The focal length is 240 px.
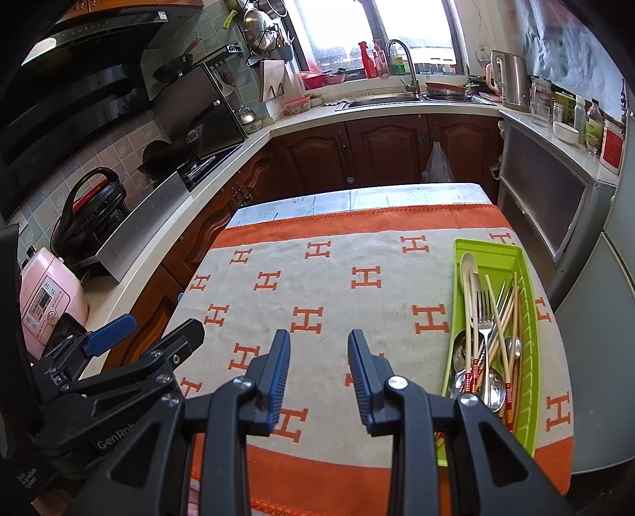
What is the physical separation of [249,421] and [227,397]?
0.01 m

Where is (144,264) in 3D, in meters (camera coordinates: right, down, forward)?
(-0.385, -0.020, 0.438)

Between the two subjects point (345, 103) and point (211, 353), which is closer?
point (211, 353)

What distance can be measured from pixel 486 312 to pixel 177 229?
65.6 cm

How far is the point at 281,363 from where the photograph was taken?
93 millimetres

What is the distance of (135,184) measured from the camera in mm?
836

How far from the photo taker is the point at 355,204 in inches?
20.76

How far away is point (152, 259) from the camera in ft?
1.51

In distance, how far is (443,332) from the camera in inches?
10.88

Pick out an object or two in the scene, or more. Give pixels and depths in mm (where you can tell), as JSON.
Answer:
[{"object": "green tray", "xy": [528, 401]}, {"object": "pale long-handled spoon", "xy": [468, 266], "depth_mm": 308}, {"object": "metal fork", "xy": [485, 314], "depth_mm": 253}, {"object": "utensils", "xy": [482, 337], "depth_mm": 239}]

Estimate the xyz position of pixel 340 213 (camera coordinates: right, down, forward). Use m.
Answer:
(0.047, -0.129, 0.509)

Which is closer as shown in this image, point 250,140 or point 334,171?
point 250,140

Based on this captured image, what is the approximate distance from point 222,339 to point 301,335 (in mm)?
136

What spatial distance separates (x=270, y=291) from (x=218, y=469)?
37.2 centimetres

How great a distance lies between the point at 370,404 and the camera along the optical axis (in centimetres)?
7.2

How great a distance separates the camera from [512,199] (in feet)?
2.56

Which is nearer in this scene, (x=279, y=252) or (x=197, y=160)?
(x=279, y=252)

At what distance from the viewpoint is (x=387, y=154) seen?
0.98 metres
